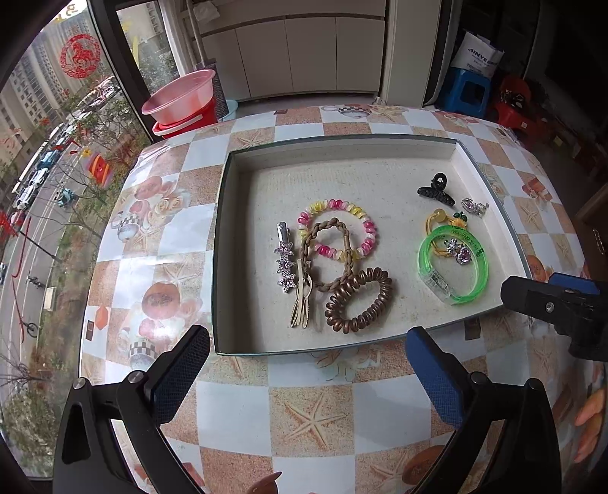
(1) I'd like the distance from the camera to the point at (333, 374). Roughly is fine.
Solution: 7 in.
(2) Is the point at (500, 322) out past 4 in from the camera? Return a boolean.
Solution: True
(3) Would you say the point at (180, 126) lies more than 60 in from where the camera is? Return a boolean.
Solution: False
(4) Not the pixel distance, the real one: how far is the point at (226, 144) from the point at (338, 72)? Roughly is fine.
Solution: 54 in.
(5) Tell me the distance between the camera and the point at (196, 221). Roughly is fine.
Solution: 10 in.
(6) Which one is closer to the lens, the point at (338, 72) or the point at (226, 144), in this image?
Solution: The point at (226, 144).
(7) Find the depth of the point at (412, 78). Roughly is fine.
Solution: 39 in.
